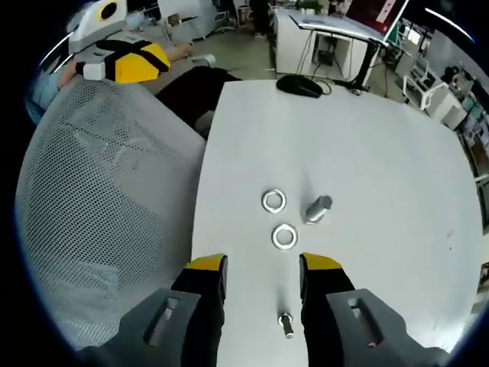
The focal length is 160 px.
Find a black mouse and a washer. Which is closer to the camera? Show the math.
Black mouse: pixel (294, 84), depth ≈ 31.6 cm
Washer: pixel (276, 191), depth ≈ 23.7 cm
Depths: 23.7 < 31.6
Closer to the camera: washer
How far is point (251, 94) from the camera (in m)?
0.342
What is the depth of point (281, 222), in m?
0.221
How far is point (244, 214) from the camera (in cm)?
22.9
